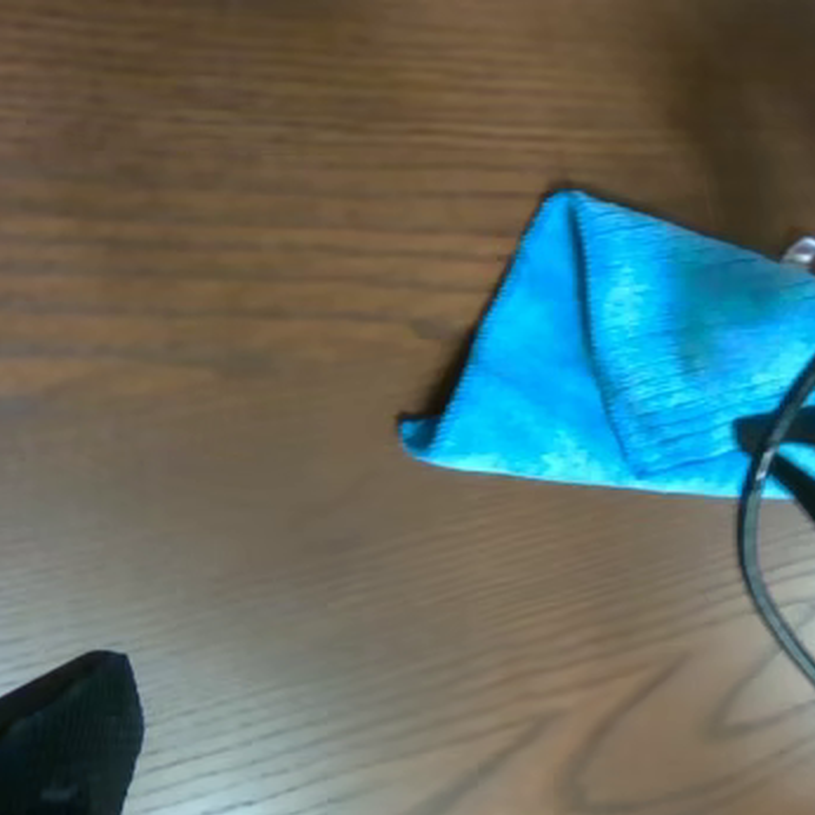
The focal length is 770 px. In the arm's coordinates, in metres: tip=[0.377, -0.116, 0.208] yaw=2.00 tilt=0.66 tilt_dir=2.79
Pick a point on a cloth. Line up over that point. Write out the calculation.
Cloth: at (653, 330)
Where the gripper would land: (201, 510)
Error right in the image ≈ 0.203 m
Error up in the image ≈ 0.079 m
Image right, in the arm's axes = (cos(yaw), sin(yaw)) = (cos(2.00), sin(2.00)) = (-0.416, 0.909)
Image up, in the arm's axes = (-sin(yaw), cos(yaw)) = (-0.909, -0.416)
Move = error right × image right + error up × image up = 0.203 × (-0.416, 0.909) + 0.079 × (-0.909, -0.416) = (-0.156, 0.152) m
Target = tip + move = (0.377, -0.116) + (-0.156, 0.152) = (0.221, 0.036) m
Length of the move = √((-0.156)² + 0.152²) = 0.218 m
Lined up before moving (within 0.02 m)? 0.218 ≥ 0.02, so no
